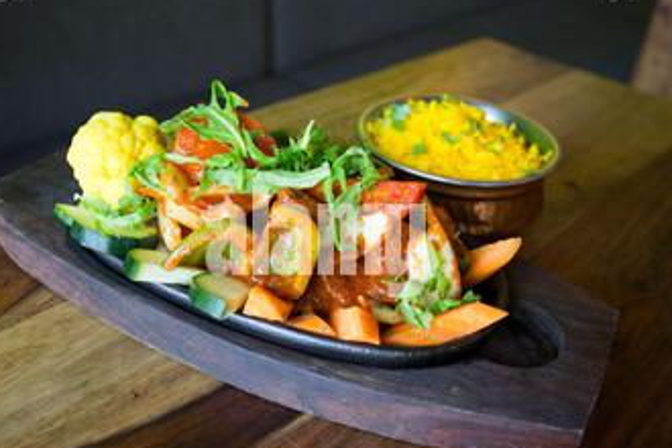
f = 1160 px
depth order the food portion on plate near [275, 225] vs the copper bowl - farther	The copper bowl.
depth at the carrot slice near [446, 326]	57cm.
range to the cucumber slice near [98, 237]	59cm.
